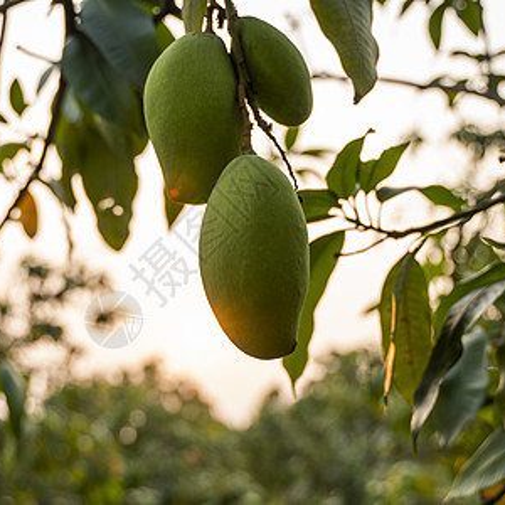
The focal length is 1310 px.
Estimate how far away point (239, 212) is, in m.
0.73
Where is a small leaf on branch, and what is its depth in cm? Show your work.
Location: (451, 347)
Edges: (411, 433), (497, 281)
Apparent size = √((497 - 411)² + (433 - 281)²) = 175 px
Real size ≈ 14.0 cm
Distance = focal length · real size / apparent size = 1310 · 14.0 / 175 = 104.8 cm
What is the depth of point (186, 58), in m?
0.77
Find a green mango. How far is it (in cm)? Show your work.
Location: (255, 256)
Edges: (248, 155), (263, 357)
Apparent size = √((263 - 248)² + (357 - 155)²) = 203 px
Real size ≈ 11.3 cm
Distance = focal length · real size / apparent size = 1310 · 11.3 / 203 = 72.9 cm
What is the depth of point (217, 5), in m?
0.83
